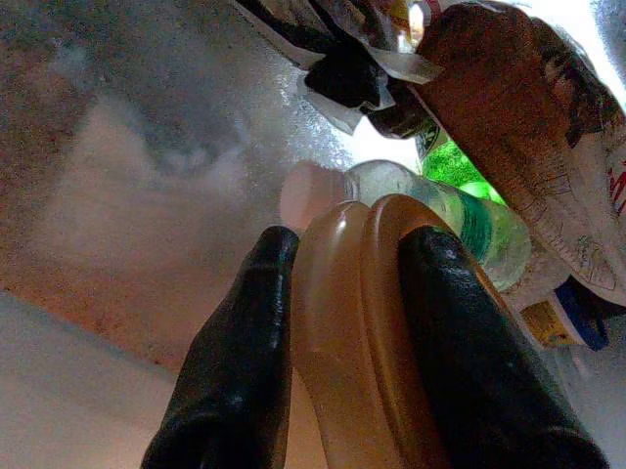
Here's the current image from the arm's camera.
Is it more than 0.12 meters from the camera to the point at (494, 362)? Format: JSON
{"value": false}
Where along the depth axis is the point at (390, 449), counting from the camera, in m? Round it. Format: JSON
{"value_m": 0.06}
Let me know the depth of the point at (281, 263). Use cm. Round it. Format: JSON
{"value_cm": 8}
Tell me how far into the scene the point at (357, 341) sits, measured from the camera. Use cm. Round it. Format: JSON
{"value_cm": 7}
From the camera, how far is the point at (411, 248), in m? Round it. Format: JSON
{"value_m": 0.08}
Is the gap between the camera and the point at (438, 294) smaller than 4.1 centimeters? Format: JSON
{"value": false}
